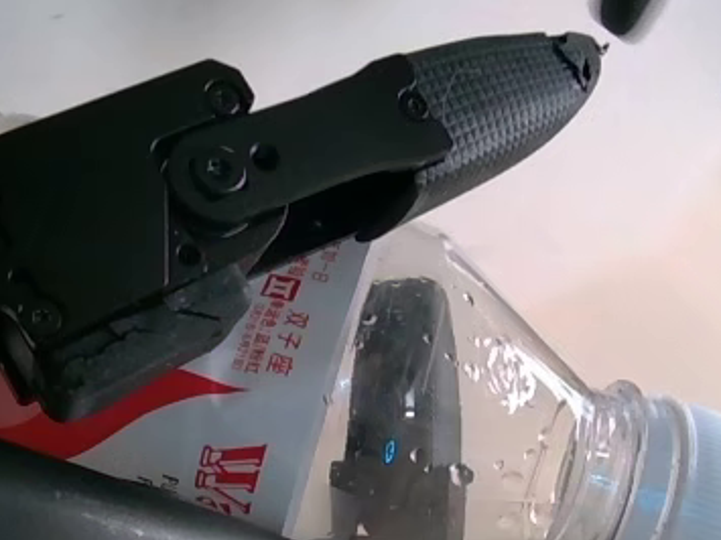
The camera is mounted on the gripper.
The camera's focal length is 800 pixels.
depth to the spot at 133,338: 7.5 centimetres
sensor-to-spot at 516,13 distance: 34.3 centimetres
the spot at 90,258 to the spot at 80,358 straight line: 0.9 centimetres
3D dist the spot at 516,13 to the spot at 133,338: 30.2 centimetres
distance from camera to the spot at 177,189: 7.7 centimetres
the spot at 317,110 distance from viewpoint: 8.7 centimetres
the spot at 80,358 depth from viewpoint: 7.1 centimetres
range to the spot at 82,82: 22.9 centimetres
